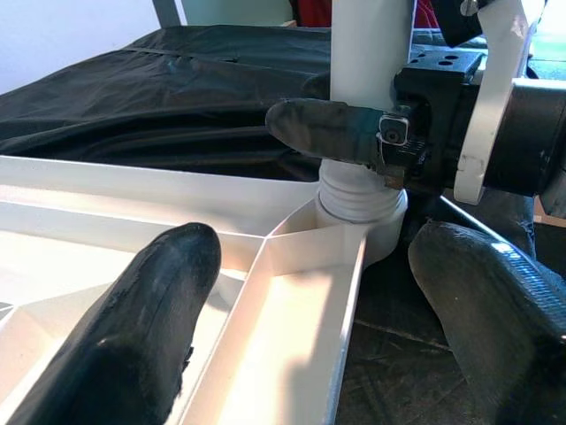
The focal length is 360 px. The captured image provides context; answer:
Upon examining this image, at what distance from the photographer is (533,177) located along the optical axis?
144 millimetres

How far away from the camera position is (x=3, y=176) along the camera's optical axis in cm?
31.1

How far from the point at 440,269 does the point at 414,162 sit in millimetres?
81

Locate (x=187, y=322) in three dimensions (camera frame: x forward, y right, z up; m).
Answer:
(0.079, -0.022, -0.024)

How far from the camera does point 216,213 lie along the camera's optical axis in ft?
0.880

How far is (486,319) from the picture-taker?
0.069 m

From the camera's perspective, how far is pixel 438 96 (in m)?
0.151

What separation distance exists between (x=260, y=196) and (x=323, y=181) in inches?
2.13

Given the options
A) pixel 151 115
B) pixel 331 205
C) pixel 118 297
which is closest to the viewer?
pixel 118 297

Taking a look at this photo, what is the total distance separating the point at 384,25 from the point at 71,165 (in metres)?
0.257

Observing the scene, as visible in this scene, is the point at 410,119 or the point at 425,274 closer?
the point at 425,274

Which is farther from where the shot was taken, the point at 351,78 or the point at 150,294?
the point at 351,78

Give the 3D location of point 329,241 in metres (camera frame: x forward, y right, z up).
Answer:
(0.214, 0.025, -0.017)

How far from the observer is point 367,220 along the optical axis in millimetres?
214

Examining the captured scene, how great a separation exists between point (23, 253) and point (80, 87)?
1.037ft

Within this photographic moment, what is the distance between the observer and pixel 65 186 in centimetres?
30.2

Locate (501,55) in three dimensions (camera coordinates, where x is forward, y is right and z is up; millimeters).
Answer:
(130, 78, 57)

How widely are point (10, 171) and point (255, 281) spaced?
10.08 inches

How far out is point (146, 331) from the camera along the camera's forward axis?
2.42 inches

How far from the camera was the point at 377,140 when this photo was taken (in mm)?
160

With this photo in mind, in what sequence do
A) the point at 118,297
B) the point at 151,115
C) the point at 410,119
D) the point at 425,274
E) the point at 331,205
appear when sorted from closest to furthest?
1. the point at 118,297
2. the point at 425,274
3. the point at 410,119
4. the point at 331,205
5. the point at 151,115

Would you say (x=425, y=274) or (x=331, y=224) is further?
(x=331, y=224)

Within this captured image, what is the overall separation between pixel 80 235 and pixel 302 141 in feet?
0.581
